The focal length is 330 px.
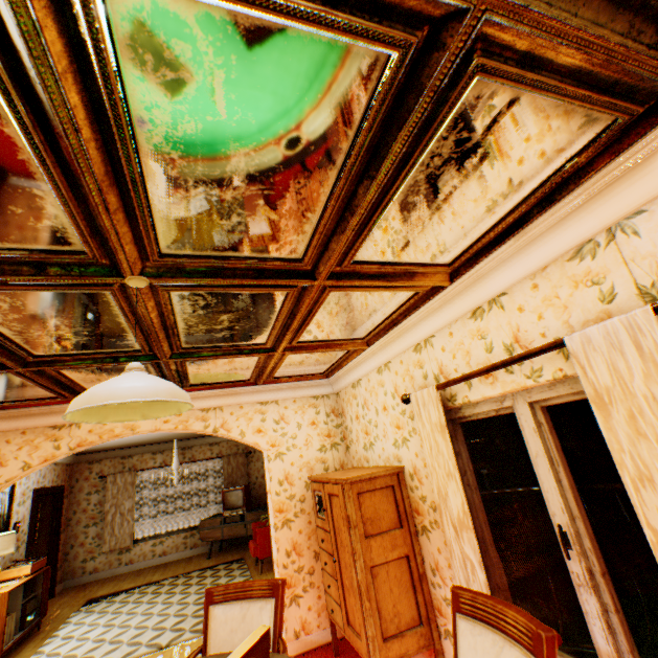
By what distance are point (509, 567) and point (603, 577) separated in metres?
17.1

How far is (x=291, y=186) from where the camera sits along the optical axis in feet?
4.42

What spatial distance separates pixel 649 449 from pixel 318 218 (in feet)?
5.73

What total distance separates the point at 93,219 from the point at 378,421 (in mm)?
3400

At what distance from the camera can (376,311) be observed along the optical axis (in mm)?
2791

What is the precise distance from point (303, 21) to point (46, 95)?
2.22ft

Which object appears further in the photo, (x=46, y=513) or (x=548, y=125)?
(x=46, y=513)

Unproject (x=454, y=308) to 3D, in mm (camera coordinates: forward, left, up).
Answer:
(2608, -979, 163)

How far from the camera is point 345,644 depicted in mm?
3909

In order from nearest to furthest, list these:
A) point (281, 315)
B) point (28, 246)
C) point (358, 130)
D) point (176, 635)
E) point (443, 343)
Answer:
point (358, 130)
point (28, 246)
point (281, 315)
point (443, 343)
point (176, 635)

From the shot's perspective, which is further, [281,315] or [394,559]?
[394,559]

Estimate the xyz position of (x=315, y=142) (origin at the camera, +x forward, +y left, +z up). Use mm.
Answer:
(1173, 47, 652)

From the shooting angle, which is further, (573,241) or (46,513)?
(46,513)

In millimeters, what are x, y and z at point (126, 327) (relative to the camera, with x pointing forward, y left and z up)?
(2311, 1399, 7)

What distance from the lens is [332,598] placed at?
365 centimetres

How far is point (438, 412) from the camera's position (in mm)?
2714

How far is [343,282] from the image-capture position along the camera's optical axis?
211 centimetres

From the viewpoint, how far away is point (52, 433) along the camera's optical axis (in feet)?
12.9

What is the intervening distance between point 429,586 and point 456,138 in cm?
368

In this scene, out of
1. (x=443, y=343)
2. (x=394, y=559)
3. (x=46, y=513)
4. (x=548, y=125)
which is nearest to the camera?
(x=548, y=125)

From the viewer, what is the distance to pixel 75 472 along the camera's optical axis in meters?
9.41

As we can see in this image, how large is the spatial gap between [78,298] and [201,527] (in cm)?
946

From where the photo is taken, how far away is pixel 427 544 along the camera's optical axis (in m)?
3.14
